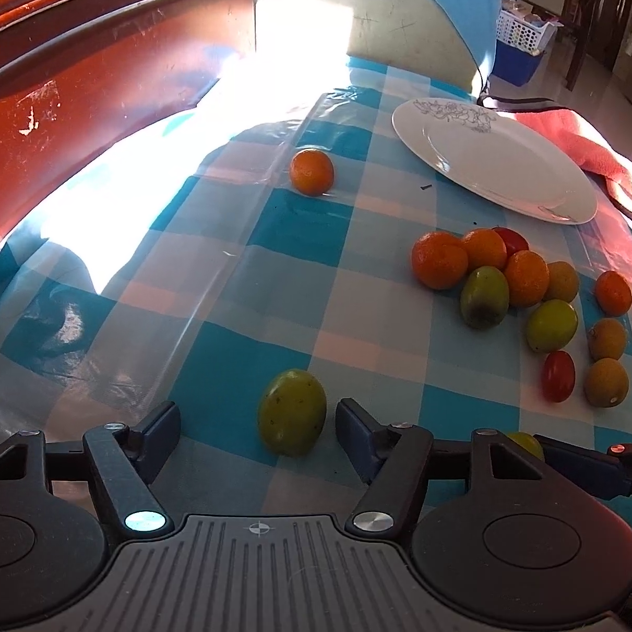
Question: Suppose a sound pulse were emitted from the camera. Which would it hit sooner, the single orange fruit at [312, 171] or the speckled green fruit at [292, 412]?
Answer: the speckled green fruit

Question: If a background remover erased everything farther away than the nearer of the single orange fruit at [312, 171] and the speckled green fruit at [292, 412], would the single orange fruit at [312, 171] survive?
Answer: no

